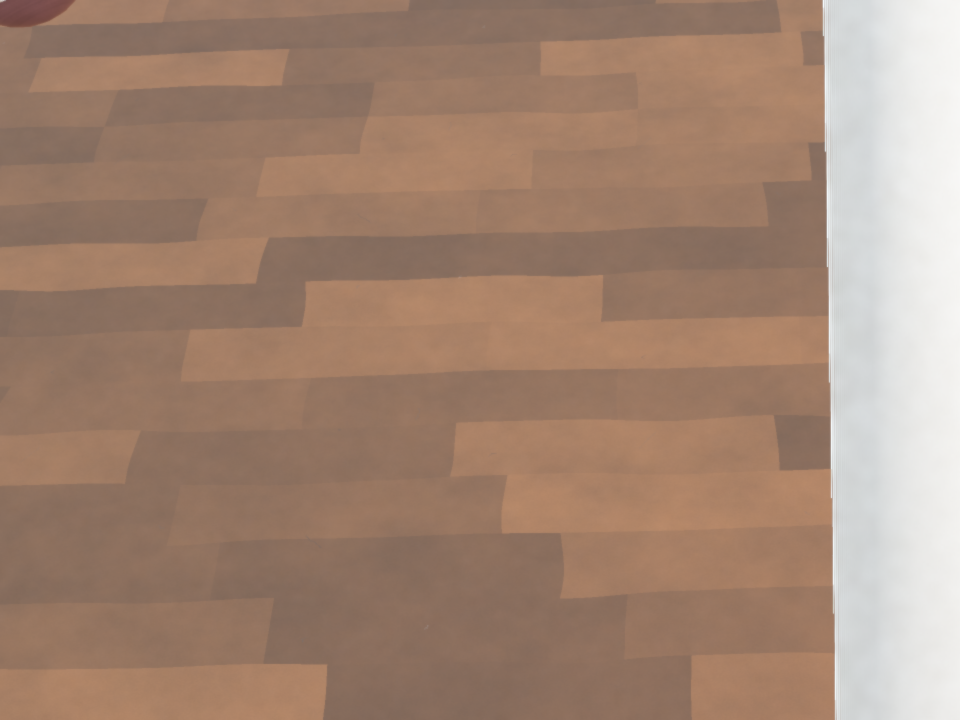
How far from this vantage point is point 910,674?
3.100 feet

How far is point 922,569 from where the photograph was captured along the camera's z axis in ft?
3.020

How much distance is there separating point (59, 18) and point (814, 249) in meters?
0.643

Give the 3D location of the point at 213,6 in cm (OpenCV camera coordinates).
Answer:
(-19.5, -25.9, 210.1)

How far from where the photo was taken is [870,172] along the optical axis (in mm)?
857

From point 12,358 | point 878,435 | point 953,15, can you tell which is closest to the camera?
point 953,15

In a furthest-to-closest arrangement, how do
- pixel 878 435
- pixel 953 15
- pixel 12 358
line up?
pixel 12 358 > pixel 878 435 > pixel 953 15

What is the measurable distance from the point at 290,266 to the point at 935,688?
0.889m

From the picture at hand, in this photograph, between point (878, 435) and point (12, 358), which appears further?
point (12, 358)

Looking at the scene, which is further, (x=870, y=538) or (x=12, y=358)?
(x=12, y=358)

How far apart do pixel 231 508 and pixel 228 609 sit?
91 mm

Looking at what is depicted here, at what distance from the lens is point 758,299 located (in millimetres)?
1711

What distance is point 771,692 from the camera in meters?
1.401

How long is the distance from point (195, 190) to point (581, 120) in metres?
0.263

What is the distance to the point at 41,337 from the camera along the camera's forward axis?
1722 mm

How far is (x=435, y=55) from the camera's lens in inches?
79.21

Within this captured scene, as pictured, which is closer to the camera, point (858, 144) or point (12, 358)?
point (858, 144)

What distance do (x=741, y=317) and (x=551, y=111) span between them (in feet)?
0.968

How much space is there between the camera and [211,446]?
1612 mm

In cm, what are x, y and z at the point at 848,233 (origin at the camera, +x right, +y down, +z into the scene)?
(11.3, -3.9, 87.9)

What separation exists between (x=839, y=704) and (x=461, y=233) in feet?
2.766

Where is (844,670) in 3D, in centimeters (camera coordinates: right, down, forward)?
(12.4, 10.5, 97.2)

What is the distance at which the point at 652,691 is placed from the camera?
4.616 ft
